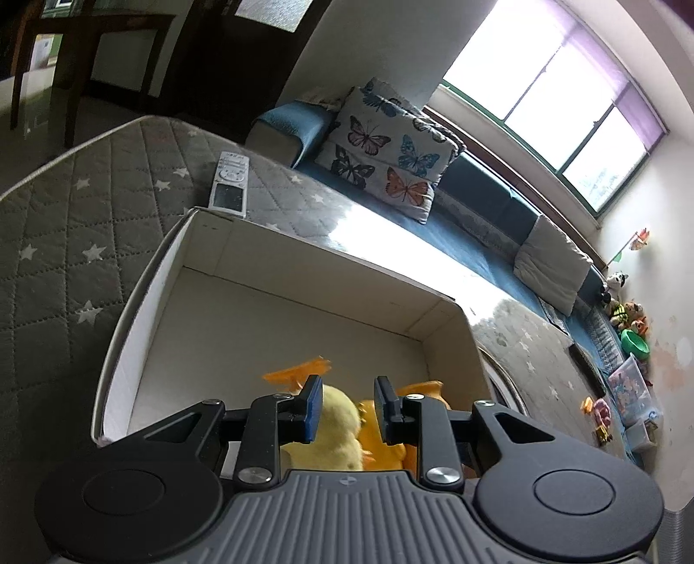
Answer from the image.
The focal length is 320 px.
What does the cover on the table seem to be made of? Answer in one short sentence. It seems to be made of quilted fabric.
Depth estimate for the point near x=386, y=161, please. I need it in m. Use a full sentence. Seen from the camera, the point near x=386, y=161 lies at a depth of 1.43 m.
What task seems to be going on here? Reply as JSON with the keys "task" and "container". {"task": "picking up or placing soft yellow and orange items", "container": "open white box"}
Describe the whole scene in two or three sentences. A black gripper is in front of an open white box with yellow and orange soft-looking items in it, on a table with a grey quilted cover. A remote control lies on the table beyond the box. Behind the table are a blue sofa with cushions, a bright window and a pile of toys by the wall.
